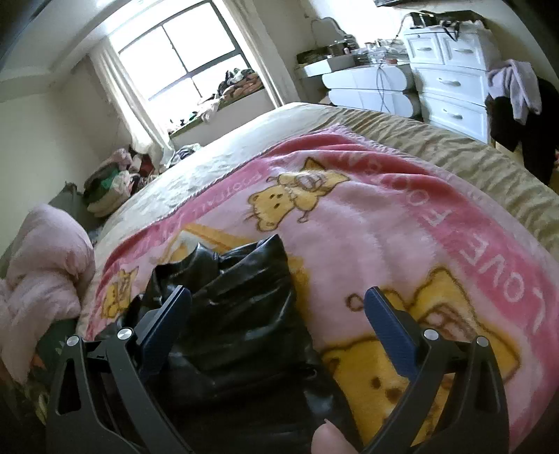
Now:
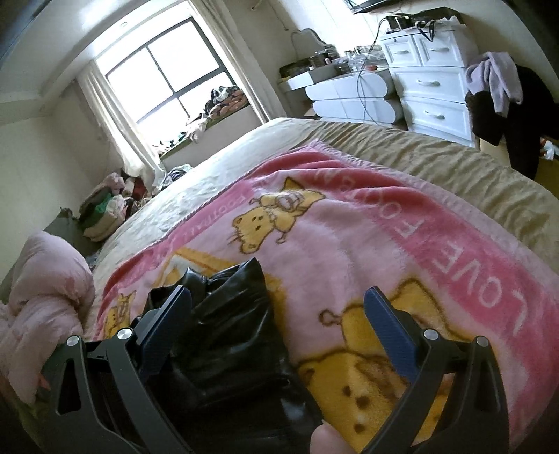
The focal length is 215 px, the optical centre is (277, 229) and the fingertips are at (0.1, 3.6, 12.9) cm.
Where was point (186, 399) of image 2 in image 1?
[192, 389]
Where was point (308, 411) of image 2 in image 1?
[336, 405]
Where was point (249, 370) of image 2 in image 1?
[267, 358]
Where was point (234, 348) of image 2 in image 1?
[251, 332]
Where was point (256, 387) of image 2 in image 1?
[277, 377]
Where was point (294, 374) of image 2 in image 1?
[320, 363]
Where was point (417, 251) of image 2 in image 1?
[446, 240]
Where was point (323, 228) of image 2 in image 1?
[348, 209]
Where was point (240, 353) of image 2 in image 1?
[258, 338]
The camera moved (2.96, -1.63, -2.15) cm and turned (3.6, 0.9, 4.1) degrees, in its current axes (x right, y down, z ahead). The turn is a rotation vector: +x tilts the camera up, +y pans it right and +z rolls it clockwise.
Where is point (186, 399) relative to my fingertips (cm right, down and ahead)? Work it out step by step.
In image 1: (192, 389)
Lens distortion: too large to triangulate
Depth: about 18.7 cm
Right of the camera: about -11.4 cm
Down from the camera: about 21.3 cm
Offset = (right, down, depth) - fingertips = (-11.4, 21.3, 18.7) - (0.1, 3.6, 12.9) = (-11.5, 17.7, 5.8) cm
Between the fingers? no
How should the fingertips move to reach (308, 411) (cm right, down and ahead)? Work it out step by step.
In image 1: (336, 405)
Lens distortion: too large to triangulate
Depth: about 14.3 cm
Right of the camera: about 2.8 cm
Down from the camera: about 16.8 cm
Offset = (right, down, depth) - fingertips = (2.8, 16.8, 14.3) - (0.1, 3.6, 12.9) = (2.7, 13.2, 1.4) cm
Between the fingers? no
